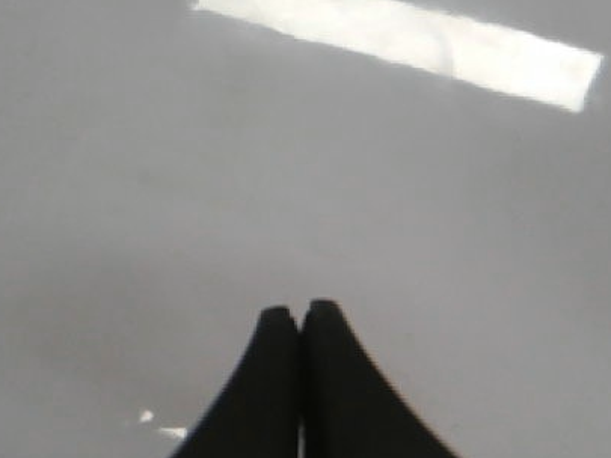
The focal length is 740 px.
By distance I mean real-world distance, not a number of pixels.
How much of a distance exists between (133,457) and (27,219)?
0.068 m

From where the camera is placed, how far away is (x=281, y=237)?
208mm

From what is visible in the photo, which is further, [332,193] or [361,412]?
[332,193]

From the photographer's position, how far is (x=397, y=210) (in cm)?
21.2

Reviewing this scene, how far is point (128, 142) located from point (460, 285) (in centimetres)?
10.1

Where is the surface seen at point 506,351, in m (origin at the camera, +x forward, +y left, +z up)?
(0.209, -0.055, -0.034)

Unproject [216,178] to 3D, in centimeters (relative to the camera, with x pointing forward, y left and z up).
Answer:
(20.8, 2.5, 1.4)

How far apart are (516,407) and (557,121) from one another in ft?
0.274

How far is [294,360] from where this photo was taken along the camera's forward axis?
0.097 metres

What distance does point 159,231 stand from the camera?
203 mm

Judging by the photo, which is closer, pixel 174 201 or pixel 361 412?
pixel 361 412

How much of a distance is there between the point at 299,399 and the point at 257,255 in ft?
0.378

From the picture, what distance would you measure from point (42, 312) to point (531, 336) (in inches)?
5.23

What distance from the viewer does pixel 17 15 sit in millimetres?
202

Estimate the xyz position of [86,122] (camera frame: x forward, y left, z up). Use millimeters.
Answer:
(202, 60, 29)

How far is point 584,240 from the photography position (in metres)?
0.215

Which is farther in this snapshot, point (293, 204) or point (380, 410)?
point (293, 204)

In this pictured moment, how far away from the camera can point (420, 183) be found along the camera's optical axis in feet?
0.701

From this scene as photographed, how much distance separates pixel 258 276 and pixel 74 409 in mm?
58

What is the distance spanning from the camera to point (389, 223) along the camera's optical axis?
0.212 m

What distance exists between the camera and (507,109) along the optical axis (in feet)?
0.719
